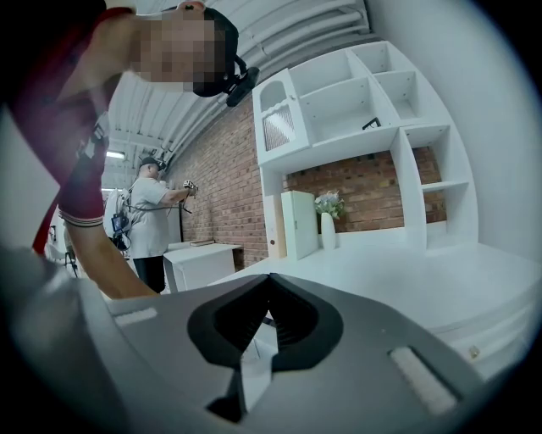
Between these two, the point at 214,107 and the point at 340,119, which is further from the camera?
the point at 214,107

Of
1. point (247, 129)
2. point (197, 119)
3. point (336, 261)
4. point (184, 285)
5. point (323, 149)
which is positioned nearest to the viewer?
point (336, 261)

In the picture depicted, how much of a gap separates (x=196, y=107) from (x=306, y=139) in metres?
1.85

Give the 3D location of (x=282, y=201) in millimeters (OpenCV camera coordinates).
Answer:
(51, -59, 614)

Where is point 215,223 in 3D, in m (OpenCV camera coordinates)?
(-0.685, 0.120, 1.480)

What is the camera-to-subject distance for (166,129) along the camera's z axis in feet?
5.96

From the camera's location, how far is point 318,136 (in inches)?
29.31

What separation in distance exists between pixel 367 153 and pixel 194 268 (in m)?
1.35

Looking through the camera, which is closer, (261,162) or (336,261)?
(336,261)

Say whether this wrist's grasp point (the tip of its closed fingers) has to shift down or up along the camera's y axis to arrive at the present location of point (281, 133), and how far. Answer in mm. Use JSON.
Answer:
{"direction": "up", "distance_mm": 482}

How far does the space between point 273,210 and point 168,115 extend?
2.63m

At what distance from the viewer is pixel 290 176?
934 millimetres

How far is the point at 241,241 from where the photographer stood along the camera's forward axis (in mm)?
1227

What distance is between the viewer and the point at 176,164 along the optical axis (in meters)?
2.42

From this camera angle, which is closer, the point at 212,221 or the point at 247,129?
the point at 247,129

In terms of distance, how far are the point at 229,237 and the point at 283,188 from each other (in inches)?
32.83

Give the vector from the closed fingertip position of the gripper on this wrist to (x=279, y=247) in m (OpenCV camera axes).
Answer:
(0.048, 0.121, 0.528)

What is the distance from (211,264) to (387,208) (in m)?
1.27

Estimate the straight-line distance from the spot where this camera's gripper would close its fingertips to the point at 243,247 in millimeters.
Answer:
1176

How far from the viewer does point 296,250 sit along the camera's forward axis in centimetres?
57.0

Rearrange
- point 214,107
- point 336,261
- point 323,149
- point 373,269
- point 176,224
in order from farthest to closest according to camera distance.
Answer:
point 176,224 → point 214,107 → point 323,149 → point 336,261 → point 373,269

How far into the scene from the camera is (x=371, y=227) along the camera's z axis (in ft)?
2.12

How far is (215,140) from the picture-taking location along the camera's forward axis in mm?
1511

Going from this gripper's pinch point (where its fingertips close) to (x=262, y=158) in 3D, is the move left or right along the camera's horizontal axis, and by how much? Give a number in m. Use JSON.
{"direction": "left", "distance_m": 0.048}

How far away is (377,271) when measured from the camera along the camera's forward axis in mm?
308

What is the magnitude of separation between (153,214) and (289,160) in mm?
1189

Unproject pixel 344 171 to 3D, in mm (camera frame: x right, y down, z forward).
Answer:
(458, -265, 727)
